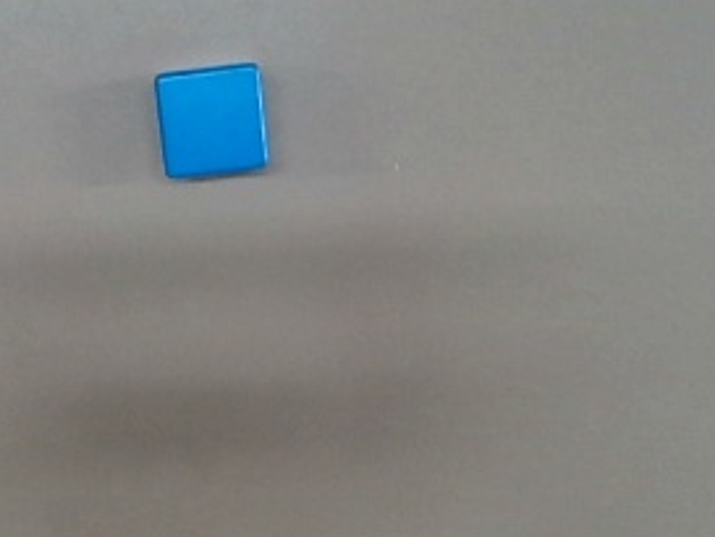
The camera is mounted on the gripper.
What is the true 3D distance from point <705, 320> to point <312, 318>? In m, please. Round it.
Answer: about 0.22 meters
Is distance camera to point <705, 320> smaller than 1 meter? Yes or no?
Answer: yes
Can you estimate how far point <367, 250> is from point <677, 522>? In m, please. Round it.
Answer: about 0.25 meters
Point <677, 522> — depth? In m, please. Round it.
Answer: about 0.62 meters
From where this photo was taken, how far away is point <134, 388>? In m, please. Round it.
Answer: about 0.55 meters
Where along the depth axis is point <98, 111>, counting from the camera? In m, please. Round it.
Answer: about 0.51 meters
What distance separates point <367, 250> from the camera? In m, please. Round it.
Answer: about 0.55 meters
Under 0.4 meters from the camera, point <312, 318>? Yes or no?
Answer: no
